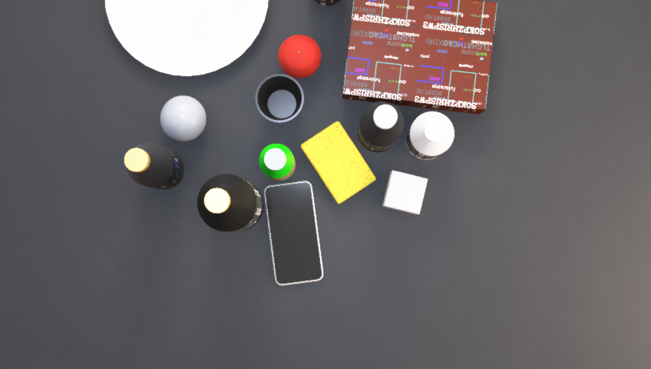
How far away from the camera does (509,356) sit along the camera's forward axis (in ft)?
5.202

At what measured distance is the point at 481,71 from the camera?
1.542 meters

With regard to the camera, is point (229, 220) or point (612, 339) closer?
point (229, 220)

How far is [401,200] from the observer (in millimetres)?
1543

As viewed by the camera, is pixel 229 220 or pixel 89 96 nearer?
pixel 229 220

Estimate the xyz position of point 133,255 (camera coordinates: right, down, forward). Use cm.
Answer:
(-28.5, 10.5, 159.4)

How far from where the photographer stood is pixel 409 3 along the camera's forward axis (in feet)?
5.073

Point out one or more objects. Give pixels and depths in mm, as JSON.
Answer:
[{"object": "cup", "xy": [279, 98], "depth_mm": 1598}]

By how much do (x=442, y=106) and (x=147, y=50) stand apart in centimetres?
44.3

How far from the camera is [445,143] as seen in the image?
4.874ft

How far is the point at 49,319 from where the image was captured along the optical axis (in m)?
1.591

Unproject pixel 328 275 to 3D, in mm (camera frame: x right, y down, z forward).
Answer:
(5, 135, 1591)

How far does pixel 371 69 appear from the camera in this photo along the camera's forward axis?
1543 millimetres

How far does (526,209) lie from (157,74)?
0.584m

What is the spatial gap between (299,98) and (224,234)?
23.2cm

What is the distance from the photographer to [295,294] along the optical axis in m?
1.591

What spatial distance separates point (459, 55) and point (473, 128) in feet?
0.392
